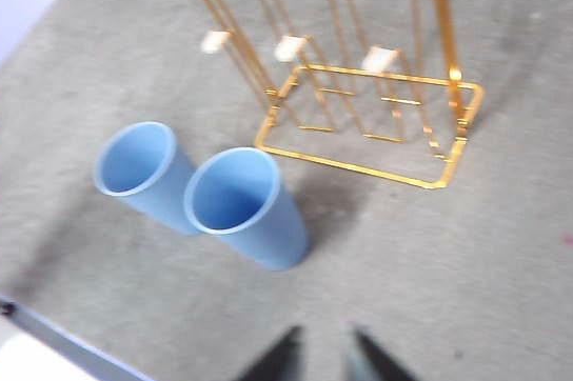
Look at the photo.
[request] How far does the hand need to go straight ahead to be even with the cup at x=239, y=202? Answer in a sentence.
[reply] The fingertips would draw even with the cup at x=239, y=202 after a forward move of 32.4 cm.
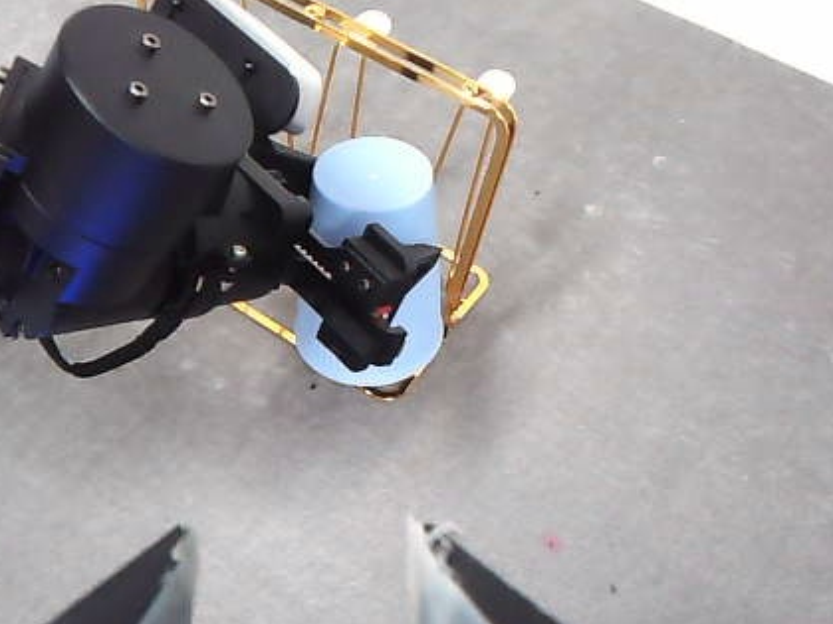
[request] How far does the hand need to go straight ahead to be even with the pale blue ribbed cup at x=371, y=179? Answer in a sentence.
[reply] The fingertips would draw even with the pale blue ribbed cup at x=371, y=179 after a forward move of 30.5 cm.
